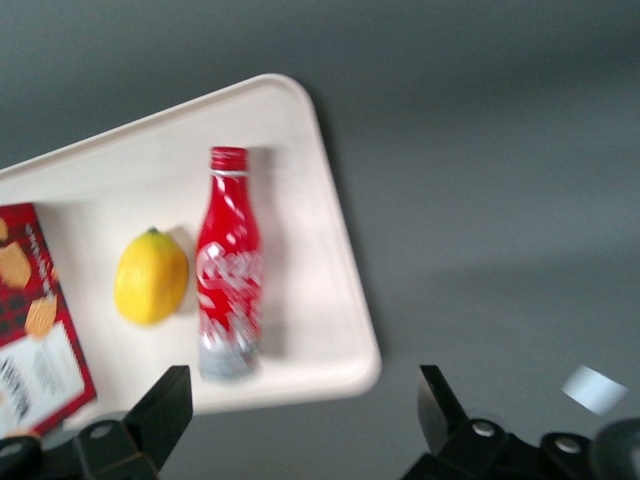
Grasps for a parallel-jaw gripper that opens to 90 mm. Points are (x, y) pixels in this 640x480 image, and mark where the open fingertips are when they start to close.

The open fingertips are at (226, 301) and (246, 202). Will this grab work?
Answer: No

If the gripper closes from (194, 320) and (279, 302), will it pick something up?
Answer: Yes

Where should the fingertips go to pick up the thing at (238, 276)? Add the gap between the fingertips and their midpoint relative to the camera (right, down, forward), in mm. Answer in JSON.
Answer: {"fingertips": [[187, 250], [286, 257]], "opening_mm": 88, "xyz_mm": [-74, 11, 321]}

